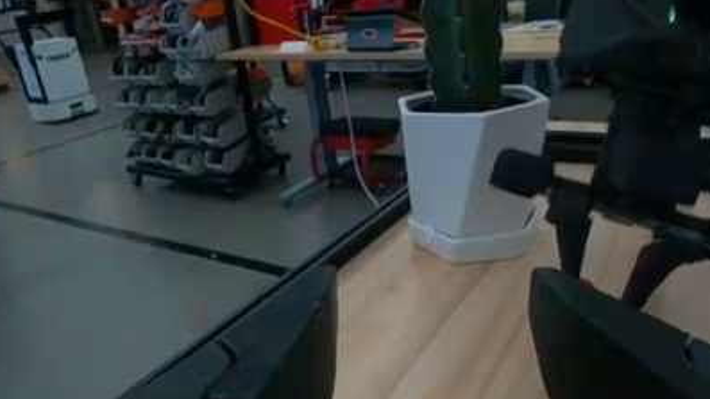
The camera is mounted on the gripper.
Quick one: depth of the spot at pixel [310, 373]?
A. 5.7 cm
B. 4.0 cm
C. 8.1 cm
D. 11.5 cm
C. 8.1 cm

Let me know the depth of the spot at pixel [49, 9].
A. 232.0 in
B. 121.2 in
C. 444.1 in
A. 232.0 in

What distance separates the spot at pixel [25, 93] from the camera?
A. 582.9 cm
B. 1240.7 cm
A. 582.9 cm

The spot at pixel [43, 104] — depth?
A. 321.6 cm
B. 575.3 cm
B. 575.3 cm

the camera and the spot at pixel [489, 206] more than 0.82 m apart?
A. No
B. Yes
A. No

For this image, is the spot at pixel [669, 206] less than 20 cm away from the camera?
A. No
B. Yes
A. No

